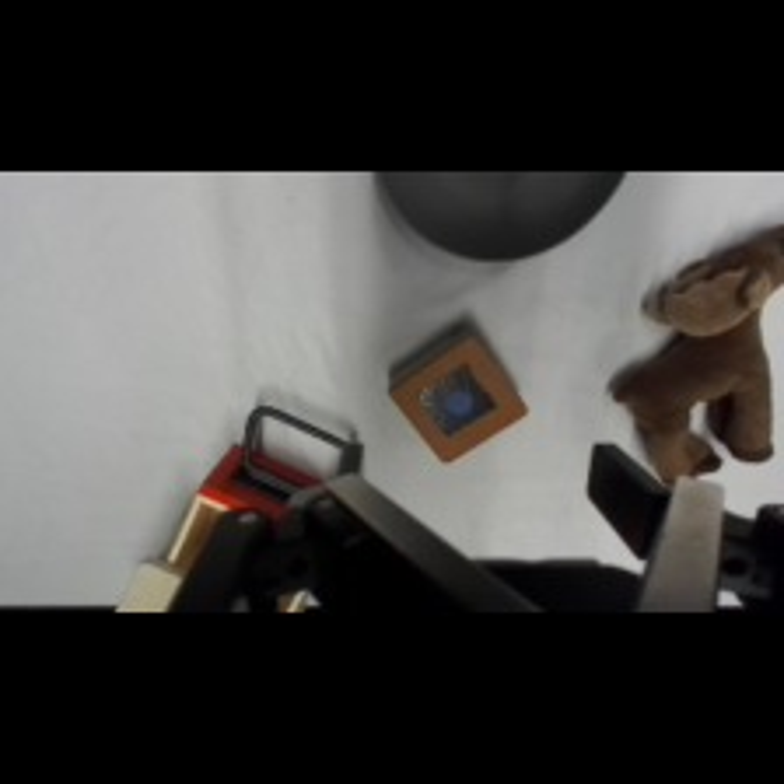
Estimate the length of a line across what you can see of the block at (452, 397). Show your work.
Actual span ≈ 8.5 cm
Endpoints: (414, 423), (498, 367)
Span in the image = √((498 - 414)² + (423 - 367)²) = 101 px
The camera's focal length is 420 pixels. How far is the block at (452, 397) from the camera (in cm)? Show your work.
Distance = focal length · actual span / span in the image = 420 · 8.5 / 101 = 35.3 cm
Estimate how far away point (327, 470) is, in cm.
41.8
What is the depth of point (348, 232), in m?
0.345
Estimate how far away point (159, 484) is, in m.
0.427
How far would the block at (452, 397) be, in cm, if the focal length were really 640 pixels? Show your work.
Distance = focal length · actual span / span in the image = 640 · 8.5 / 101 = 53.9 cm
